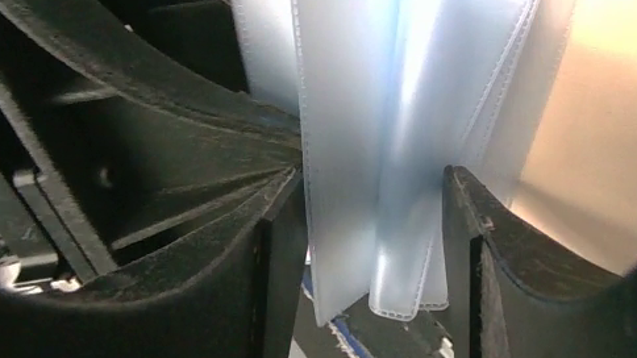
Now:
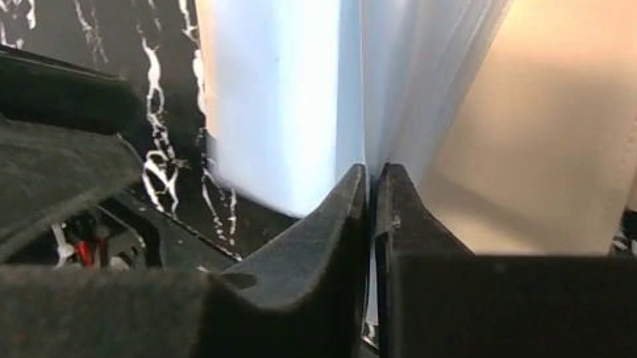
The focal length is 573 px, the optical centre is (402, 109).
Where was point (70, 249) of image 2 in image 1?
hidden
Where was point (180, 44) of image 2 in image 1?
hidden
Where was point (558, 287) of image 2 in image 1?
on the gripper
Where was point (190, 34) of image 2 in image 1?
hidden
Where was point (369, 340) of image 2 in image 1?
on the gripper
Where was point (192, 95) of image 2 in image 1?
hidden
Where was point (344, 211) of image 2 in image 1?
on the gripper
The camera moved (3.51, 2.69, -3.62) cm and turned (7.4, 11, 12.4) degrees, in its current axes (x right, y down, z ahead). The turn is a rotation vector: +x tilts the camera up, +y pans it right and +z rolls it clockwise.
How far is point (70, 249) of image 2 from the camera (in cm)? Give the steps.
Same point in image 1: hidden, so can't triangulate
Depth: about 34.2 cm
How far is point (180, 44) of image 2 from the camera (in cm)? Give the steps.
Same point in image 1: hidden, so can't triangulate
Depth: about 23.5 cm
